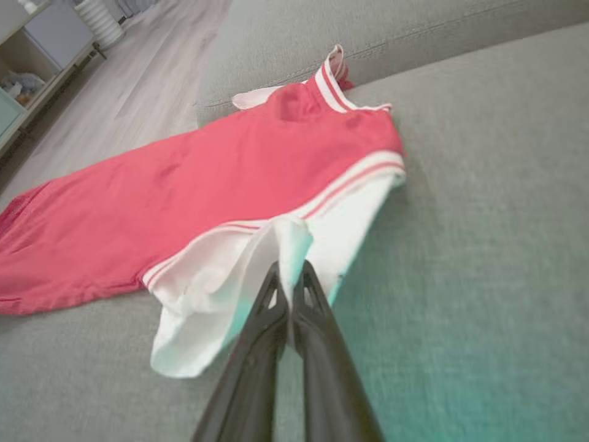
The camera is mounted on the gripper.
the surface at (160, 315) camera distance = 0.173 meters
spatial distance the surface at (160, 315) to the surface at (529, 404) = 0.176 meters
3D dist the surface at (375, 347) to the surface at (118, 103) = 2.050 meters
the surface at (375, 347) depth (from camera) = 0.120 meters
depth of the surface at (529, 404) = 0.093 meters
